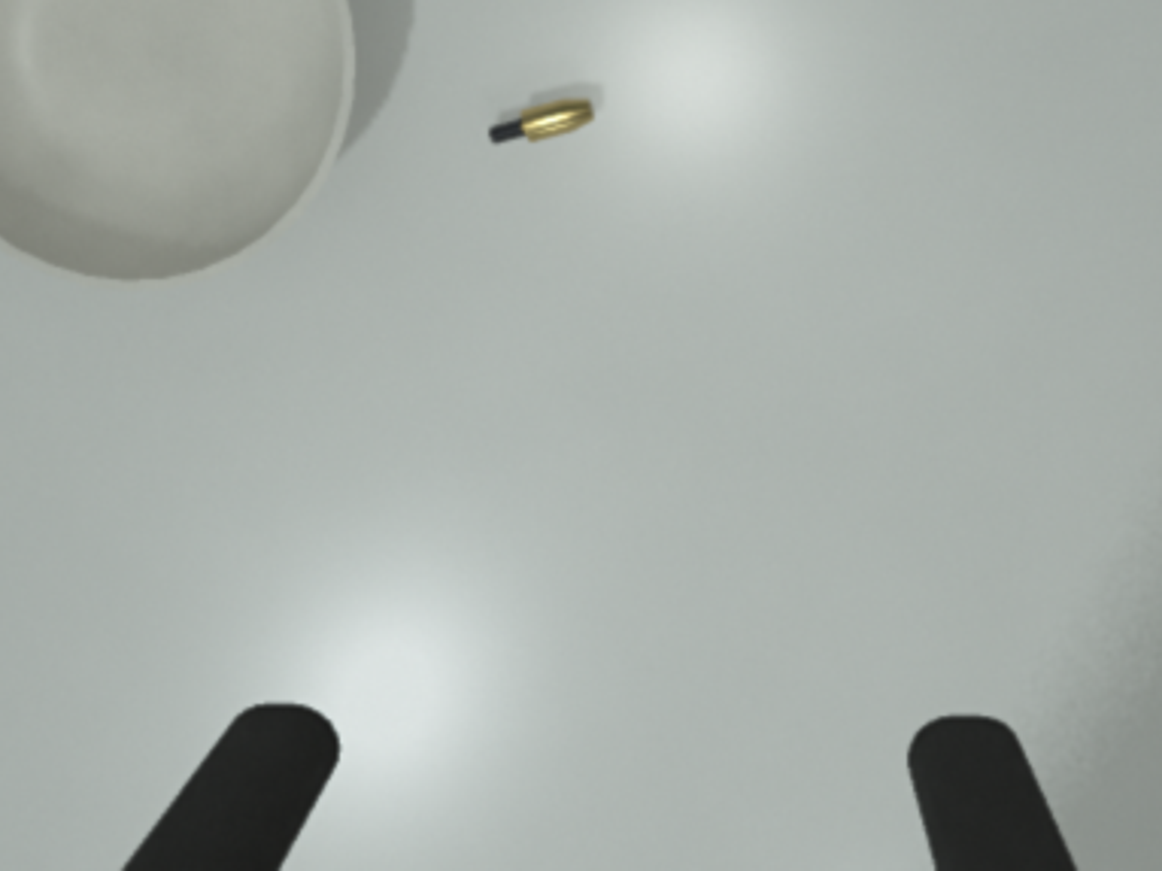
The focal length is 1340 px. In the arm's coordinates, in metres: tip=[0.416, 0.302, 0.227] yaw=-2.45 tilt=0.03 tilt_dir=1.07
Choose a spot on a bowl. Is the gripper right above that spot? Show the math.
Bowl: pixel (128, 44)
Where the gripper would land: (707, 325)
Gap right in the picture ≈ -0.170 m
Gap up in the picture ≈ 0.081 m
Picture right, in the arm's axes = (cos(yaw), sin(yaw)) = (cos(-2.45), sin(-2.45)) = (-0.770, -0.638)
Picture up, in the arm's axes = (-sin(yaw), cos(yaw)) = (0.638, -0.770)
Move = gap right × picture right + gap up × picture up = -0.170 × (-0.770, -0.638) + 0.081 × (0.638, -0.770) = (0.183, 0.046) m
Target = tip + move = (0.416, 0.302) + (0.183, 0.046) = (0.599, 0.348) m
Distance to move = √(0.183² + 0.046²) = 0.189 m
Lined up (within 0.02 m)? 0.189 ≥ 0.02, so no
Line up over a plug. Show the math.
Plug: pixel (544, 119)
Where the gripper would land: (707, 325)
Gap right in the picture ≈ -0.047 m
Gap up in the picture ≈ 0.061 m
Picture right, in the arm's axes = (cos(yaw), sin(yaw)) = (cos(-2.45), sin(-2.45)) = (-0.770, -0.638)
Picture up, in the arm's axes = (-sin(yaw), cos(yaw)) = (0.638, -0.770)
Move = gap right × picture right + gap up × picture up = -0.047 × (-0.770, -0.638) + 0.061 × (0.638, -0.770) = (0.075, -0.017) m
Target = tip + move = (0.416, 0.302) + (0.075, -0.017) = (0.491, 0.285) m
Distance to move = √(0.075² + (-0.017)²) = 0.077 m
Already lined up (within 0.02 m)? 0.077 ≥ 0.02, so no
